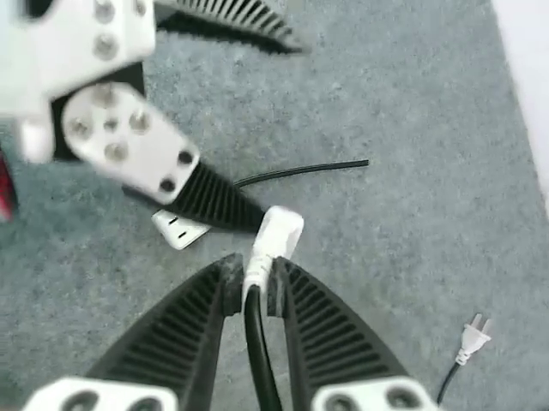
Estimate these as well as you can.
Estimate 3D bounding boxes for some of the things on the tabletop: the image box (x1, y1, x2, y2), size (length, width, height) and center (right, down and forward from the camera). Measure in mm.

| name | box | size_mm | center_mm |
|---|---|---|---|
| white two-prong plug | [455, 313, 492, 366] | [52, 15, 19] | [191, 131, 373] |

